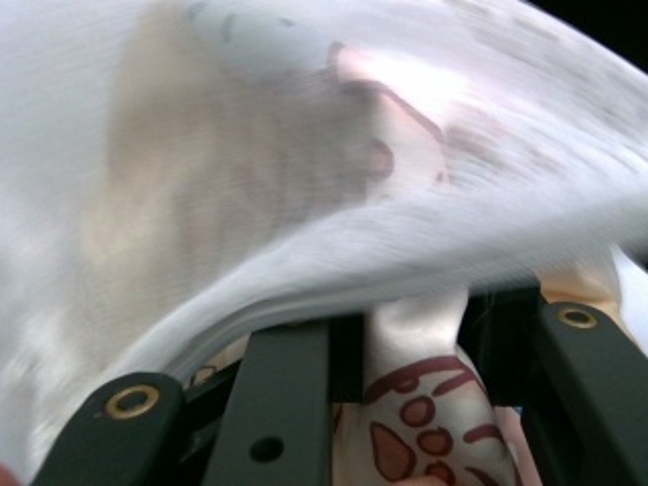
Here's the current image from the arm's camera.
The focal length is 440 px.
What depth would a depth sensor at the camera report for the surface at 493,381? [mm]

Around 78 millimeters.

From the camera, how far is the surface at 555,422? [mm]

Around 67 millimeters.

Tell me how far into the scene the surface at 442,343 sits, measured from the camera. [mm]

Around 73 millimeters.

Checking: how far is the surface at 466,272 from my camera right now? [mm]

Around 72 millimeters.

Has the surface at 582,252 got more than 52 millimeters of space between it and the camera? (Y/N)

Y.

From this vantage point, how far off is the surface at 537,227? [mm]

Around 71 millimeters.

What's the depth to the surface at 519,365? [mm]

Around 76 millimeters.

